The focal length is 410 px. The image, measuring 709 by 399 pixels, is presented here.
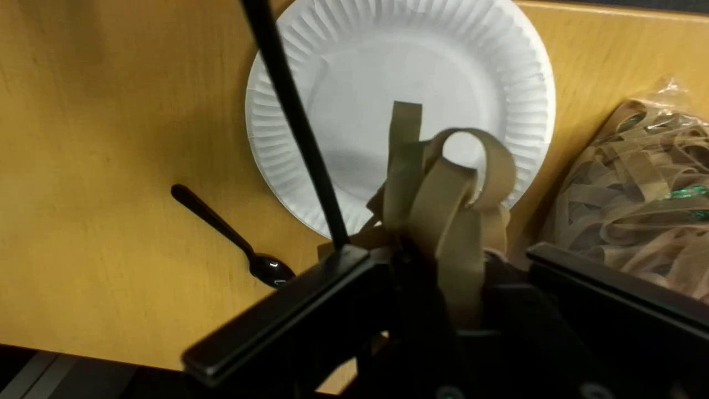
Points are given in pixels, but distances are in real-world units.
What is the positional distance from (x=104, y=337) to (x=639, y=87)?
0.616 metres

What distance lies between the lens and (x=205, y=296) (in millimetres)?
454

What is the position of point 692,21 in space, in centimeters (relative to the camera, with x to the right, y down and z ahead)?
(22.5, -11.9, 27.1)

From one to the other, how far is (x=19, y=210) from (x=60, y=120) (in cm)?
13.1

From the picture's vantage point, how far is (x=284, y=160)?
0.346 meters

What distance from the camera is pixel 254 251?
1.354 feet

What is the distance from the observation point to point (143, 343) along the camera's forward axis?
0.507 m

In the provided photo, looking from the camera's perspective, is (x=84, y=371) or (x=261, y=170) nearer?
(x=261, y=170)

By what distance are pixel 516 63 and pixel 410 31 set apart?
0.259 ft

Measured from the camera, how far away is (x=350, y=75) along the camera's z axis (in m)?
0.312

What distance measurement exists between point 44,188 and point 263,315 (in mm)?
415

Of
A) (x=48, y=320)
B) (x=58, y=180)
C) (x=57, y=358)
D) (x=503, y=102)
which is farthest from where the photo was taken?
(x=57, y=358)

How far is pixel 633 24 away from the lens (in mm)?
276

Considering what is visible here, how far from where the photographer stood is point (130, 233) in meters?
0.417

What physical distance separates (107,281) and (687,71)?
0.570 meters

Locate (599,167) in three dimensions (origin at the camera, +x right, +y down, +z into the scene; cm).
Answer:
(16.4, -2.3, 27.3)

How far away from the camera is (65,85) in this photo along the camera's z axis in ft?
1.116

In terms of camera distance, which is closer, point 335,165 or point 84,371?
point 335,165

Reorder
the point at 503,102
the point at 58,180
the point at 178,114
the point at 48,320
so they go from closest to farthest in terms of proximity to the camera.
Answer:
the point at 503,102
the point at 178,114
the point at 58,180
the point at 48,320

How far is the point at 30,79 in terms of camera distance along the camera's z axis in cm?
34.0

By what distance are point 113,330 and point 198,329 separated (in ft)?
0.369

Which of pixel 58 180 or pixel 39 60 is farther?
pixel 58 180

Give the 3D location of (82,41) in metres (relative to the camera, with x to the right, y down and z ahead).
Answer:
(-0.213, -0.125, 0.319)
